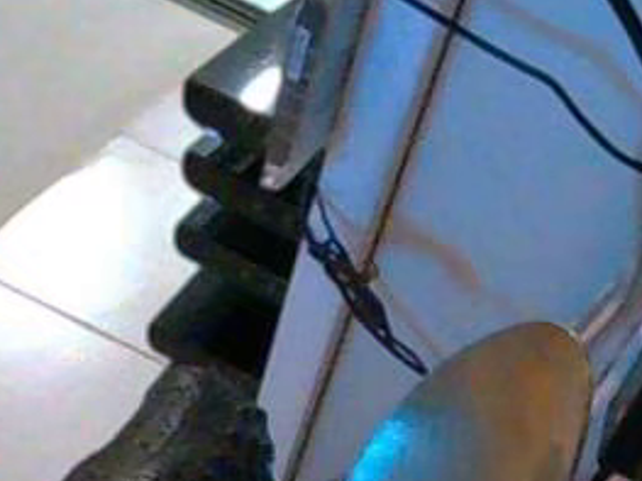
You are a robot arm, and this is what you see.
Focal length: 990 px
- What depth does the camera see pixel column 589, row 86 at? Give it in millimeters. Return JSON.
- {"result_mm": 449}
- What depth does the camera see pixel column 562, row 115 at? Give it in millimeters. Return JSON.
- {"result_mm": 464}
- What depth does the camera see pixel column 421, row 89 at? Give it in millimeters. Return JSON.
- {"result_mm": 480}
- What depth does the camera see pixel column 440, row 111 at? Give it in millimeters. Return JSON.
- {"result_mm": 493}
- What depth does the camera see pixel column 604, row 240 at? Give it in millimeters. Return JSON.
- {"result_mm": 492}
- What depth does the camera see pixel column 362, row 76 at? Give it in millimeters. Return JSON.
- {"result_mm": 483}
